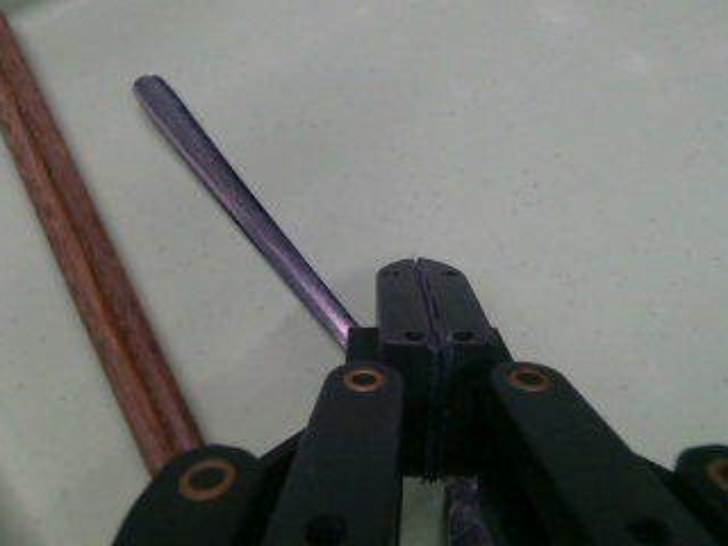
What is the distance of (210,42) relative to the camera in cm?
15.7

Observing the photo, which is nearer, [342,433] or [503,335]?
[342,433]

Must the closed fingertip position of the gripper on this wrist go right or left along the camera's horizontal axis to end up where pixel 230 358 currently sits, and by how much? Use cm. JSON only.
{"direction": "left", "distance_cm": 4.0}

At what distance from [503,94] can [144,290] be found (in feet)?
0.375

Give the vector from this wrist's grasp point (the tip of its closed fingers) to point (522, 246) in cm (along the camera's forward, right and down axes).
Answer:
(1.2, 3.0, -1.4)

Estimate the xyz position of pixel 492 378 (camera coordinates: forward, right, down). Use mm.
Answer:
(71, 19, 15)

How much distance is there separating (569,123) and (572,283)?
0.051 metres

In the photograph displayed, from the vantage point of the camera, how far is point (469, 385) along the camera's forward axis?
7.6 cm

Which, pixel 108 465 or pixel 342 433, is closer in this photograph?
pixel 342 433

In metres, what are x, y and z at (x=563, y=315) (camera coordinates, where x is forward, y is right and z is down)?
(0.117, 0.047, 0.010)

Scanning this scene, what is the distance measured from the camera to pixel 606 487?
0.051m

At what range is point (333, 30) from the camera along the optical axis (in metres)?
0.159

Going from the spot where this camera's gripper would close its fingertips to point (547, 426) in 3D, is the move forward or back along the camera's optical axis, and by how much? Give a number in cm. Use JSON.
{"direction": "back", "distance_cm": 5.3}

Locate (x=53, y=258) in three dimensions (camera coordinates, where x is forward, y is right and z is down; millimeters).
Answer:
(124, -79, -4)

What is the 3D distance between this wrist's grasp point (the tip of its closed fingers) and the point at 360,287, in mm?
13

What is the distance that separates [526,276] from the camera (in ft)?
0.398

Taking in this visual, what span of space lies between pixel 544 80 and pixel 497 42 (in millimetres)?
21

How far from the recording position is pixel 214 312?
118 millimetres

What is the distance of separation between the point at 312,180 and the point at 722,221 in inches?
4.27

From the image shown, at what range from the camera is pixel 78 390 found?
110 mm

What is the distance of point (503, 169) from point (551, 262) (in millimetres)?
30

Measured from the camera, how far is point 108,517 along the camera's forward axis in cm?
10.0

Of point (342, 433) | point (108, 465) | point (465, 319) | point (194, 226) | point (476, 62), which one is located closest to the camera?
point (342, 433)

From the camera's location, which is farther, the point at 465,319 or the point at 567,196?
the point at 567,196

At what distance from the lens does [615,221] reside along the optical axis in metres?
0.128

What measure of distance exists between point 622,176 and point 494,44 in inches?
2.31

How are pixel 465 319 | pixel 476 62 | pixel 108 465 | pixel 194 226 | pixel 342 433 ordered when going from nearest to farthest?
pixel 342 433, pixel 465 319, pixel 108 465, pixel 194 226, pixel 476 62
